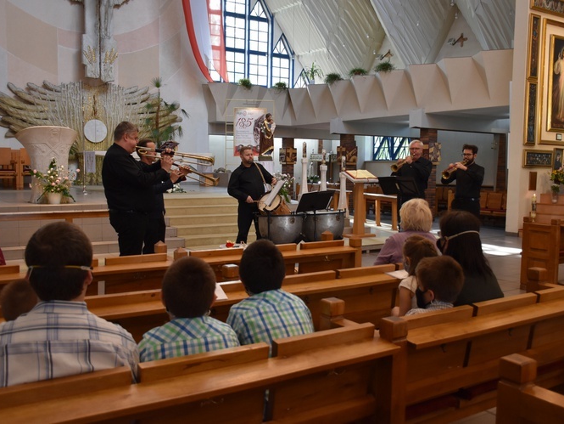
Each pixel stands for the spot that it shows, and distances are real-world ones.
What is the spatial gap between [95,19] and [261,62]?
8182 millimetres

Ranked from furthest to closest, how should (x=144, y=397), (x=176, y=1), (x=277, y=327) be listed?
(x=176, y=1), (x=277, y=327), (x=144, y=397)

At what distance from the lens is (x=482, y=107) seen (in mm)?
12152

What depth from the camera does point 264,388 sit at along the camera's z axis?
1.59m

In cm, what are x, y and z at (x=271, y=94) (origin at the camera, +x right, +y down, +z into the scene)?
(-35, -405, 1839)

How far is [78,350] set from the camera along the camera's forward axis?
1.50 meters

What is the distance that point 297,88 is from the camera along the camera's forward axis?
18243 millimetres

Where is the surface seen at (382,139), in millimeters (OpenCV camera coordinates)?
(4180, -3010, 22077)

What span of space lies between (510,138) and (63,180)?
8.65 meters

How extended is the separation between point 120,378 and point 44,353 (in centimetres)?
22

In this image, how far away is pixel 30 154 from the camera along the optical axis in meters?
8.43

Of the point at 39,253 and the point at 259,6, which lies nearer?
the point at 39,253

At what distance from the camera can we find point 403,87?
1424 cm

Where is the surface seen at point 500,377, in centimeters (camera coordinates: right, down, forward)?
(69, 52, 167)

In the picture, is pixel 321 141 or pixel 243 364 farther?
pixel 321 141

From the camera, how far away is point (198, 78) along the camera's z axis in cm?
1710

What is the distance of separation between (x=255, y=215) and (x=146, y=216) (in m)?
1.94

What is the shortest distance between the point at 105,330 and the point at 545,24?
38.2 ft

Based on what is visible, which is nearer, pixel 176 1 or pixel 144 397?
pixel 144 397

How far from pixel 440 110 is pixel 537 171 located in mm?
2969

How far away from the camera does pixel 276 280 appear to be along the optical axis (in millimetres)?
2130

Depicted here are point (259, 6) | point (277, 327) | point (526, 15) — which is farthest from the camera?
point (259, 6)

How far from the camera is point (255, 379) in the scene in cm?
150
